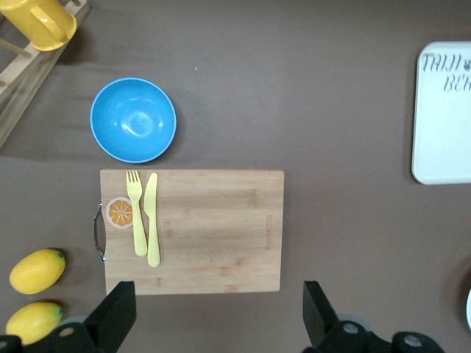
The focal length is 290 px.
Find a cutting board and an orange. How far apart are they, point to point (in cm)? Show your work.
Cutting board: at (219, 217), depth ≈ 52.5 cm
Orange: at (118, 212), depth ≈ 50.6 cm
Gap in the image plane ≈ 17.9 cm
Depth gap = 52.5 - 50.6 = 1.9 cm
Total distance = sqrt(gap in the image plane^2 + depth gap^2) = sqrt(17.9^2 + 1.9^2) = 18.0 cm
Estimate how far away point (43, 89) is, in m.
0.484
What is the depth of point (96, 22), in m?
0.478
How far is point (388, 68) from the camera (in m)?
0.533
